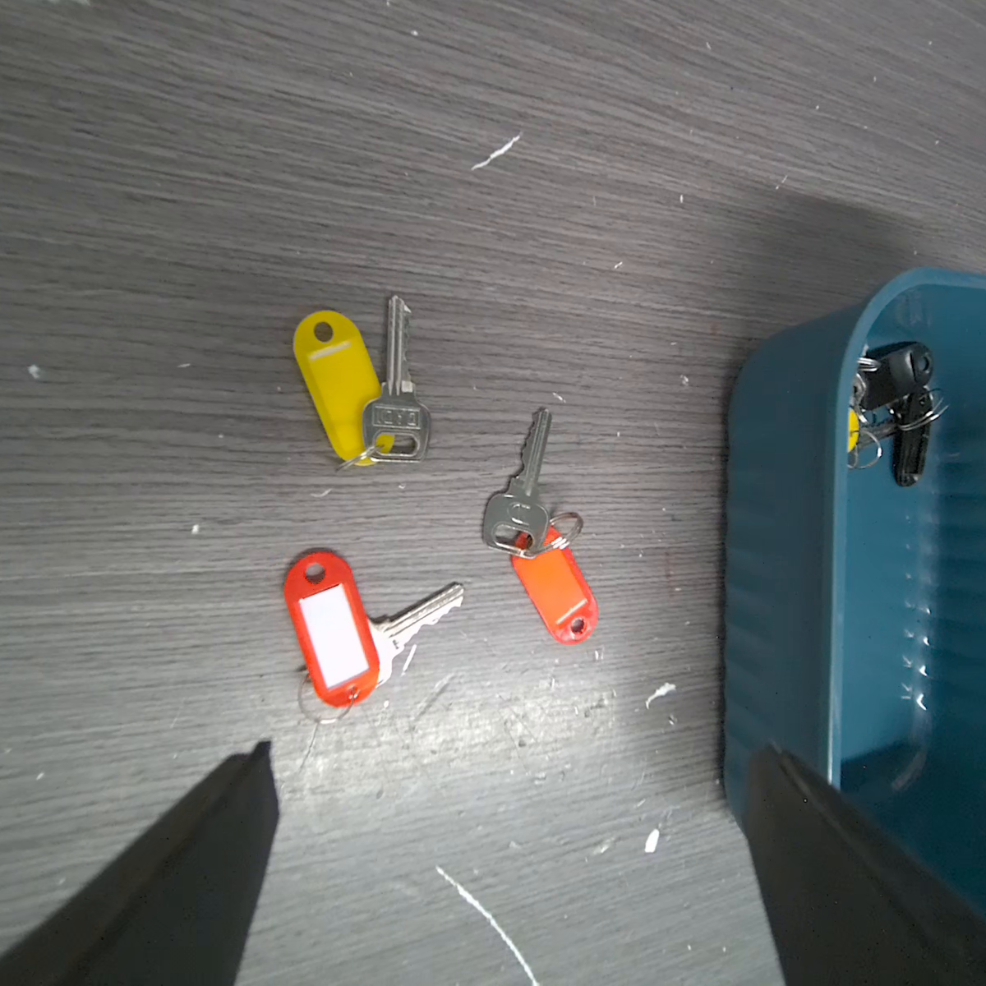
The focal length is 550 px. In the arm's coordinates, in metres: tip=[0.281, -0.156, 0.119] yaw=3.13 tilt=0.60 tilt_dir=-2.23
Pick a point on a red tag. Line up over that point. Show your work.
Red tag: at (318, 587)
Going straight down, the gripper lands at: (381, 632)
Offset right in the image ≈ -0.021 m
Offset up in the image ≈ 0.017 m
Image right, in the arm's axes = (cos(yaw), sin(yaw)) = (cos(3.13), sin(3.13)) = (-1.000, 0.012)
Image up, in the arm's axes = (-sin(yaw), cos(yaw)) = (-0.012, -1.000)
Move = offset right × image right + offset up × image up = -0.021 × (-1.000, 0.012) + 0.017 × (-0.012, -1.000) = (0.021, -0.017) m
Goal = tip + move = (0.281, -0.156) + (0.021, -0.017) = (0.302, -0.173) m
Length of the move = √(0.021² + (-0.017)²) = 0.027 m
Already lined up (within 0.02 m)? 0.027 ≥ 0.02, so no
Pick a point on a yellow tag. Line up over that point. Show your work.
Yellow tag: at (334, 361)
Going straight down, the gripper lands at: (381, 632)
Offset right in the image ≈ -0.016 m
Offset up in the image ≈ 0.087 m
Image right, in the arm's axes = (cos(yaw), sin(yaw)) = (cos(3.13), sin(3.13)) = (-1.000, 0.012)
Image up, in the arm's axes = (-sin(yaw), cos(yaw)) = (-0.012, -1.000)
Move = offset right × image right + offset up × image up = -0.016 × (-1.000, 0.012) + 0.087 × (-0.012, -1.000) = (0.015, -0.087) m
Goal = tip + move = (0.281, -0.156) + (0.015, -0.087) = (0.296, -0.243) m
Length of the move = √(0.015² + (-0.087)²) = 0.088 m
Already lined up (within 0.02 m)? 0.088 ≥ 0.02, so no
